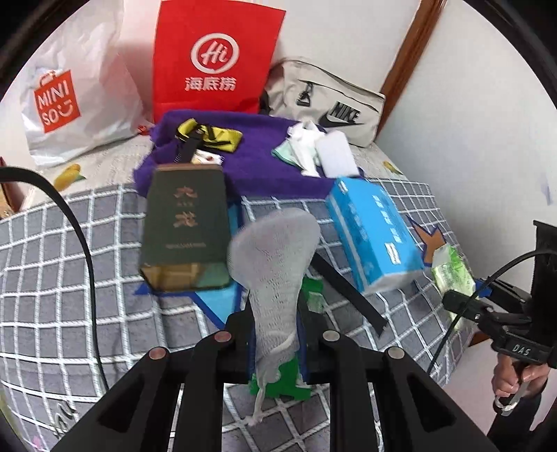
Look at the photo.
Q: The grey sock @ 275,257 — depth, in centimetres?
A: I'd say 11.8 centimetres.
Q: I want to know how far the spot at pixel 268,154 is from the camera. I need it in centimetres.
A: That's 35.1 centimetres.
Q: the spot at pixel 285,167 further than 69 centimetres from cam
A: No
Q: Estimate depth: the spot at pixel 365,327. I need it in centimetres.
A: 21.9 centimetres.
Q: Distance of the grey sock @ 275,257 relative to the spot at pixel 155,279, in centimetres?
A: ~11.1 centimetres
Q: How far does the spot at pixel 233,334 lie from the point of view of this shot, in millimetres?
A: The spot at pixel 233,334 sits about 80 millimetres away.
